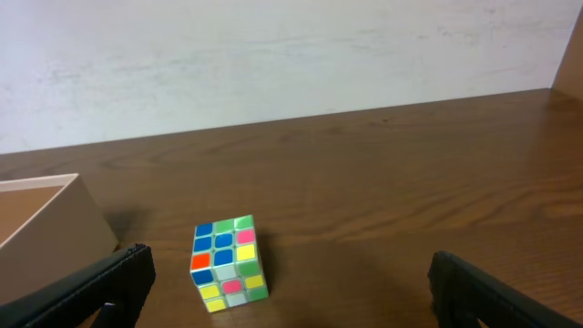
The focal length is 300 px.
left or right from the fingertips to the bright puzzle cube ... left
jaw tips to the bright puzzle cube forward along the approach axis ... 112mm
